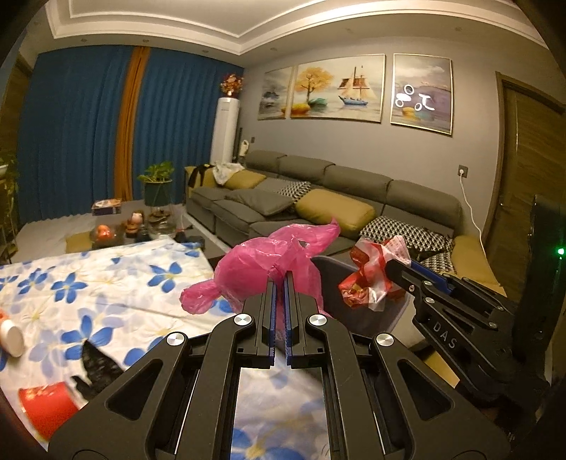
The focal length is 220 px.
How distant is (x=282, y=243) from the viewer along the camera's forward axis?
0.143m

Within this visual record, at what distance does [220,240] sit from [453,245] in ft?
6.436

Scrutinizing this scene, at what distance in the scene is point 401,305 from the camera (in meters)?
0.311

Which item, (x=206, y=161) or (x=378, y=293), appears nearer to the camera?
(x=378, y=293)

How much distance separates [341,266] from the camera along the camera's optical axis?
1.410ft

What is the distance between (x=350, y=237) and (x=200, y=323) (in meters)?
1.374

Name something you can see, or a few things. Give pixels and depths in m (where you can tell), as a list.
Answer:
- white-capped container [11,336]
- black crumpled bag [96,364]
- low coffee table [122,218]: 1.152 m
- red-and-white bag [371,280]: 0.187 m
- red cup [46,407]
- crumpled pink plastic bag [262,269]: 0.126 m

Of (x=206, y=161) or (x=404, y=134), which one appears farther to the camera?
(x=206, y=161)

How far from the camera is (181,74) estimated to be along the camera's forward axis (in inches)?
92.51

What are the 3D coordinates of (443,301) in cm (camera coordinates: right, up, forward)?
(10.1, -4.7, 9.9)

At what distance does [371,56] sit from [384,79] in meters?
0.334

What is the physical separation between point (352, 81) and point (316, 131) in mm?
707

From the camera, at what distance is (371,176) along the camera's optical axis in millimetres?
1690

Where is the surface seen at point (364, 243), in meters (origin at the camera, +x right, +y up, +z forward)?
(0.088, -0.019, 0.213)

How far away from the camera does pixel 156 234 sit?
80.9 cm

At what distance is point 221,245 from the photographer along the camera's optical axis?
1951mm

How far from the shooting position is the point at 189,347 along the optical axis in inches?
2.55
